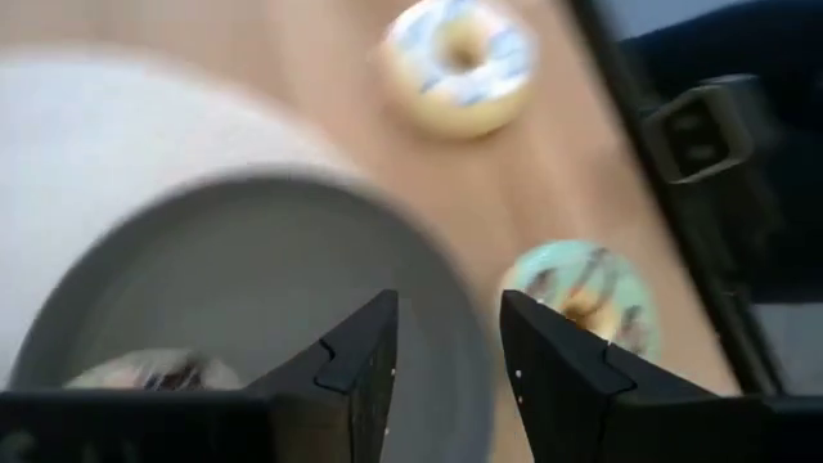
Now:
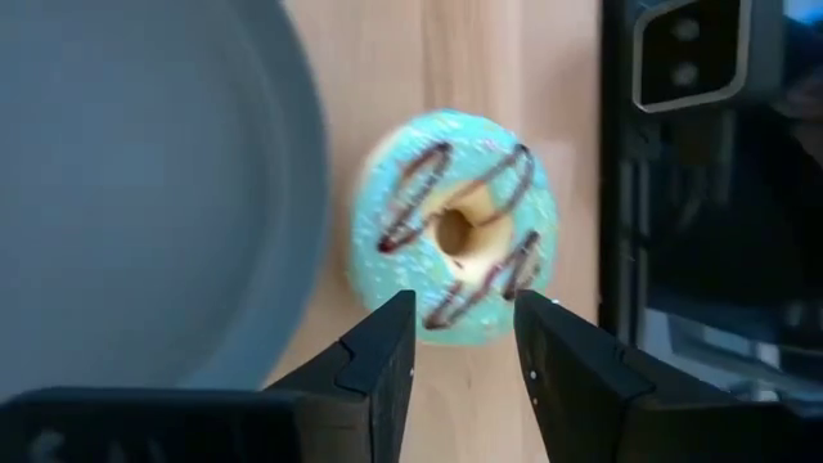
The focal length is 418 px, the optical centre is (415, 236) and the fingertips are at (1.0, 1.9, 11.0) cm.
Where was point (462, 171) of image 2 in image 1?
[563, 284]
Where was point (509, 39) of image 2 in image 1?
[558, 172]
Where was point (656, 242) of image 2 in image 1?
[746, 273]
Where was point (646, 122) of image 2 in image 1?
[691, 192]
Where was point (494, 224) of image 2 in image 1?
[602, 309]
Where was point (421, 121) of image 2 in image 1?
[521, 260]
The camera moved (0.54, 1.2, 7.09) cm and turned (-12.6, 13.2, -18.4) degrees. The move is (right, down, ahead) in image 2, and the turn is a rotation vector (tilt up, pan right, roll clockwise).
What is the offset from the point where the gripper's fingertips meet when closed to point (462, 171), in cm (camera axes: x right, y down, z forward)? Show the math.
In image 1: (563, 284)
Lens distortion: small
Corrected for the turn = (563, 284) rotated by (12.6, -13.2, 18.4) degrees = (455, 220)
Disparity in y = 220 - 171 = 49 px
Pixels from centre = 220 - 236 = -16 px
Depth = (focal length × move down - pixels from centre × move ahead) / disparity = (418 × 1.2 - (-16) × 7.09) / 49 = (501.6 - (-113.44)) / 49 = 615.04 / 49 = 12.6 cm
Right of the camera = (x - centre x) × depth / focal length = (462 - 415) × 12.6 / 418 = 1.4 cm
Down from the camera = (y - centre y) × depth / focal length = (171 - 236) × 12.6 / 418 = -2.0 cm
Offset = (right, down, depth) - fingertips = (1.4, -2.0, 12.6) - (1.0, 1.9, 11.0) = (0.4, -3.9, 1.6) cm
Would closing now pinch that exact spot? no
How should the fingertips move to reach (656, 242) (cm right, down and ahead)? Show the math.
In image 1: (746, 273)
Lens distortion: small
Corrected for the turn = (746, 273) rotated by (12.6, -13.2, 18.4) degrees = (599, 257)
Disparity in x = 599 - 656 = -57 px
Pixels from centre = 599 - 415 = 184 px
Depth = (focal length × move right - pixels from centre × move ahead) / disparity = (418 × 0.54 - 184 × 7.09) / (-57) = (225.72 - 1304.56) / (-57) = -1078.84 / (-57) = 18.9 cm
Right of the camera ≈ 11.1 cm
Down from the camera ≈ 0.2 cm
Offset = (right, down, depth) - fingertips = (11.1, 0.2, 18.9) - (1.0, 1.9, 11.0) = (10.1, -1.7, 7.9) cm
Would closing now pinch that exact spot? no
